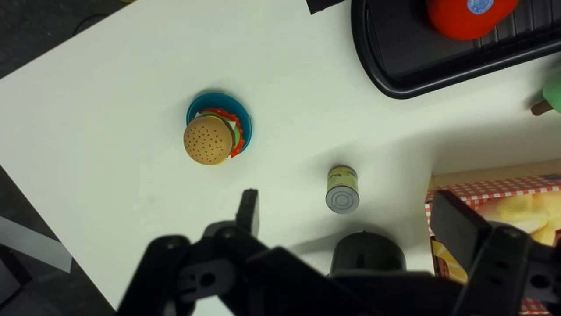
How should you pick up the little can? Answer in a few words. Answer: Grip it gently around its sides
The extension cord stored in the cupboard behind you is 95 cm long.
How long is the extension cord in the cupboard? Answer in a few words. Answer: 95 cm long
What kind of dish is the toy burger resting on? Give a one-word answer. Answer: Plate
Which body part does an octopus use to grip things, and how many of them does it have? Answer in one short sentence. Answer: An octopus grips things with its eight arms.
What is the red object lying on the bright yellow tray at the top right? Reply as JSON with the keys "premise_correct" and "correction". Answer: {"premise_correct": false, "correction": "The tray holding the red object is black, not yellow."}
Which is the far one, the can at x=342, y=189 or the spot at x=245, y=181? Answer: The spot at x=245, y=181
